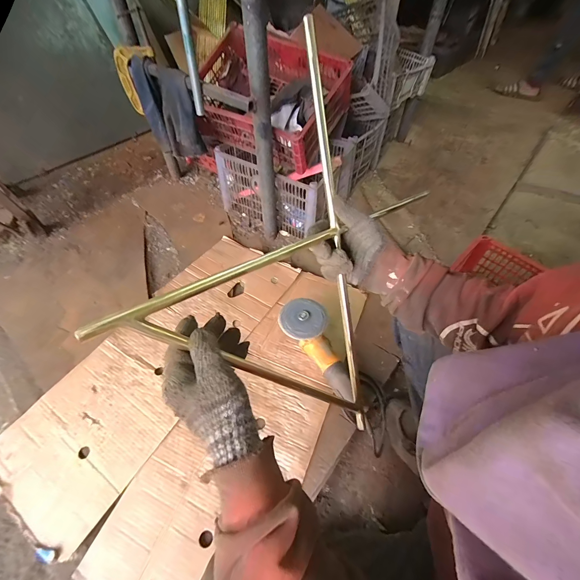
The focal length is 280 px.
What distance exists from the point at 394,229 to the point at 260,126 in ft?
1.97

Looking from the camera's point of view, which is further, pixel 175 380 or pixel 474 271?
pixel 474 271

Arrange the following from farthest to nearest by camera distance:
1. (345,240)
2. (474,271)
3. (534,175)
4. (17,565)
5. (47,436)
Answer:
1. (534,175)
2. (474,271)
3. (47,436)
4. (17,565)
5. (345,240)

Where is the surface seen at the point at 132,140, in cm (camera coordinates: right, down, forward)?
(-76.1, -72.4, 137.6)

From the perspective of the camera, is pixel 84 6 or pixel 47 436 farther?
pixel 84 6

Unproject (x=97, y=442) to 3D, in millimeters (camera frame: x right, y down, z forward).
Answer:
(-431, 341, 643)

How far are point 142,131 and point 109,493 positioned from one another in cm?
148.2

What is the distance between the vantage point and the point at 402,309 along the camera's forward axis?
443 millimetres

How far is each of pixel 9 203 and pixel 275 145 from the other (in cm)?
85.9

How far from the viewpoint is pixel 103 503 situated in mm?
581

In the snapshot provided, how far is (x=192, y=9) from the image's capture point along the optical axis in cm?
149.1

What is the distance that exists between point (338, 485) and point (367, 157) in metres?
1.09

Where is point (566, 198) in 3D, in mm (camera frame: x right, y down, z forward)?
(1115, -370, 1131)

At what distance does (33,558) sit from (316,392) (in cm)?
64.7

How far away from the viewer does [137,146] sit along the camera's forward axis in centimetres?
135.1

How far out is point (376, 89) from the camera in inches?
34.89

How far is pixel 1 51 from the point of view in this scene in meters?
1.06

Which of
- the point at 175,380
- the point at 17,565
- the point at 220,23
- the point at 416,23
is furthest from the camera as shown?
the point at 416,23

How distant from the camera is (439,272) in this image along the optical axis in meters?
0.43

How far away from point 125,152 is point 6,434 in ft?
3.87

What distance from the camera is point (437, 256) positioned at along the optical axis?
3.259ft

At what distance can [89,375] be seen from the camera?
0.73 m

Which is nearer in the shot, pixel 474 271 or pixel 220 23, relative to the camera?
pixel 474 271
